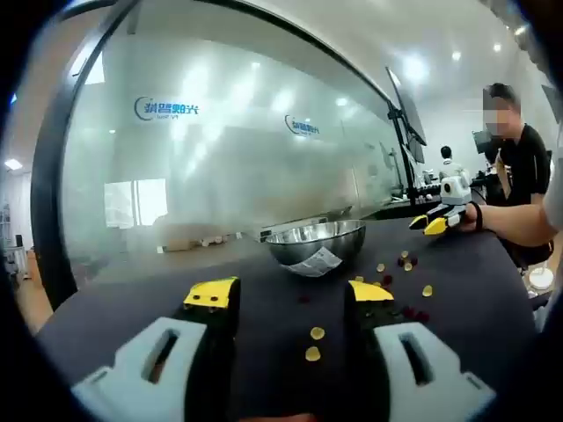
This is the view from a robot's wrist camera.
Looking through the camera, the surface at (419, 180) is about 83.8 cm away.
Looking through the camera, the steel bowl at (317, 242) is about 27.8 cm away.
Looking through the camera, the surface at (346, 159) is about 119.7 cm away.
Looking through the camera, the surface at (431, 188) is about 78.1 cm away.
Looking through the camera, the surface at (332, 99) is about 118.7 cm away.
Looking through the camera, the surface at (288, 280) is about 36.7 cm away.
